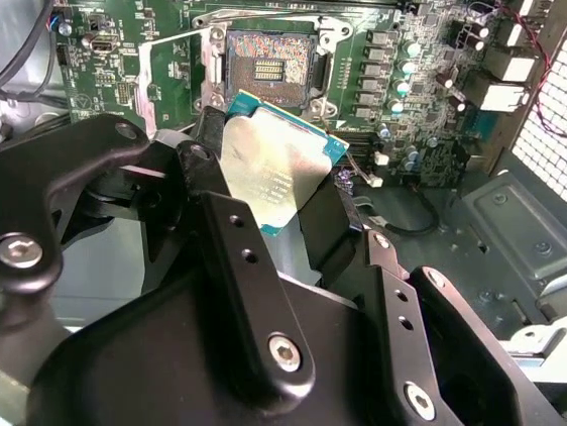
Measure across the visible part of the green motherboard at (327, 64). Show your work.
Physical size ≈ 30.1 cm
Endpoints: (60, 64), (533, 64)
Size in pixels = 533 - 60 = 473 px
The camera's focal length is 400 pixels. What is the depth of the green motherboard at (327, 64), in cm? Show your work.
Depth = focal length * physical size / size in pixels = 400 * 30.1 / 473 = 25.5 cm
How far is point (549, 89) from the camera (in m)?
0.234
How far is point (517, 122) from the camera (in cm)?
25.8
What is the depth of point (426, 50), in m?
0.264
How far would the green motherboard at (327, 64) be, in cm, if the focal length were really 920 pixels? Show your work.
Depth = focal length * physical size / size in pixels = 920 * 30.1 / 473 = 58.5 cm
